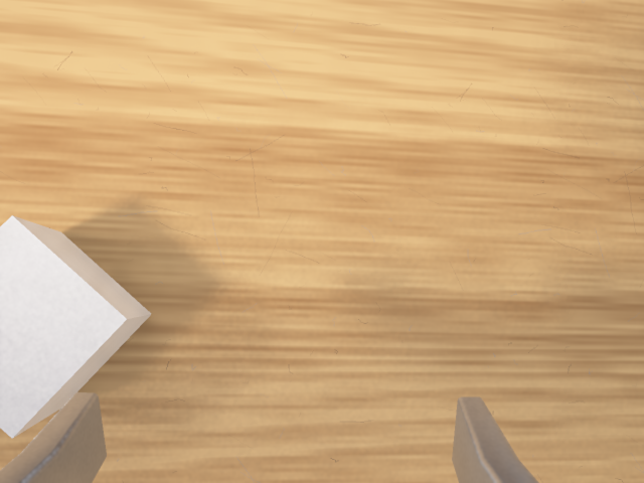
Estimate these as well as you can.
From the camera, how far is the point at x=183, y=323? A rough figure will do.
25 centimeters
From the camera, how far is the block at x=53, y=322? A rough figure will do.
19 centimeters
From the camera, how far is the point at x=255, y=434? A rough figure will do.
25 centimeters
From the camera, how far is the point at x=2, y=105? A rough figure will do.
24 centimeters
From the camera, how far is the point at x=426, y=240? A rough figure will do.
26 centimeters
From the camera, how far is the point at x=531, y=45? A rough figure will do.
28 centimeters
